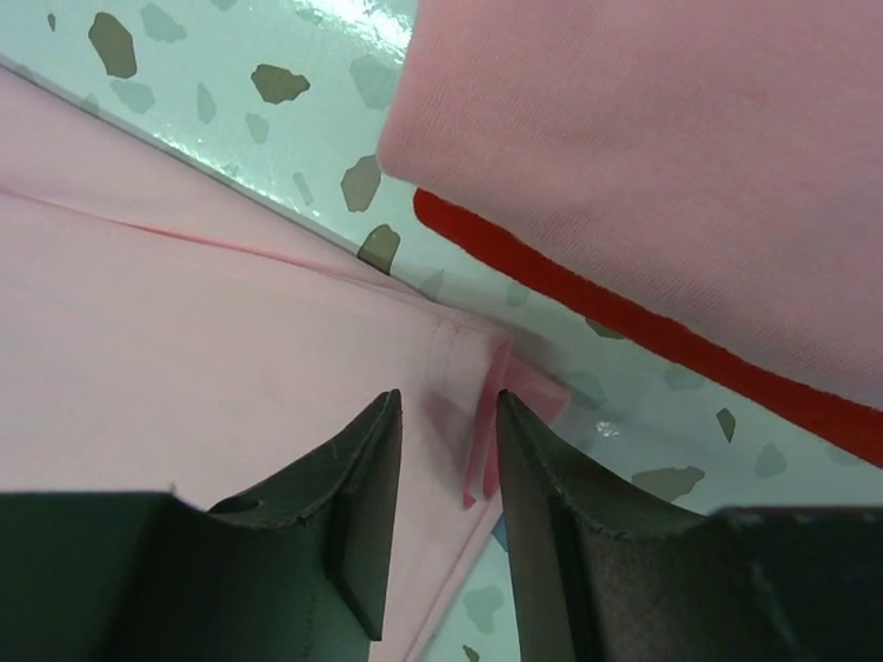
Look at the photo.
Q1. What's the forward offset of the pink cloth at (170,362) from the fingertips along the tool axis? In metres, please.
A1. Approximately 0.043 metres.

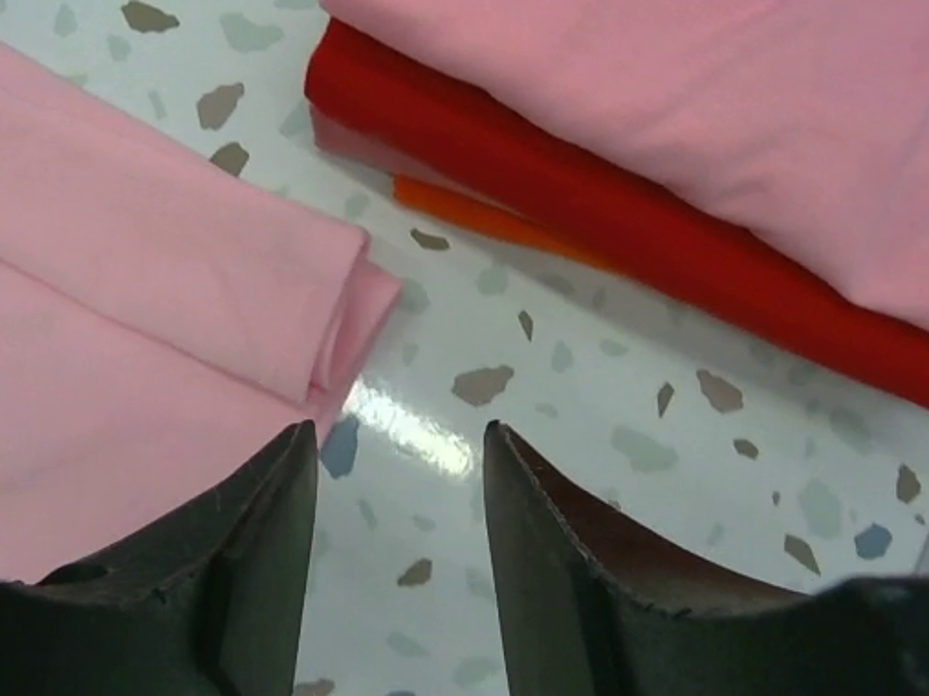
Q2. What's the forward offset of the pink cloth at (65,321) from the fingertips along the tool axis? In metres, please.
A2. Approximately 0.075 metres.

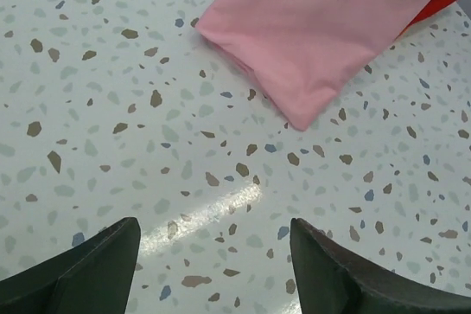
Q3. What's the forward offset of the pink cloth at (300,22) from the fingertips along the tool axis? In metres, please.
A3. Approximately 0.329 metres.

